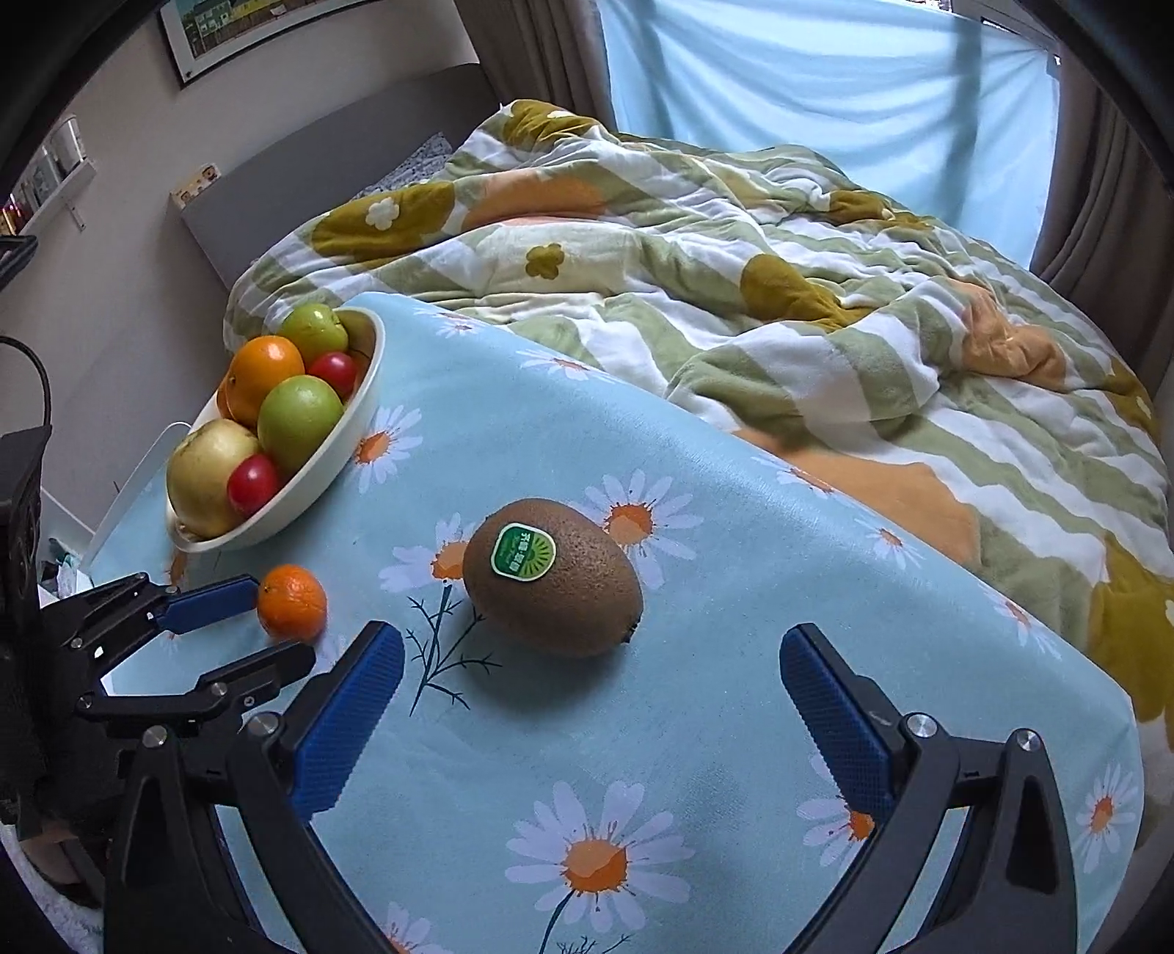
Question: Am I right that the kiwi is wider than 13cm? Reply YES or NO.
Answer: NO

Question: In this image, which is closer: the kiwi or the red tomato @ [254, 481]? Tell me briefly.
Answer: The kiwi is nearer.

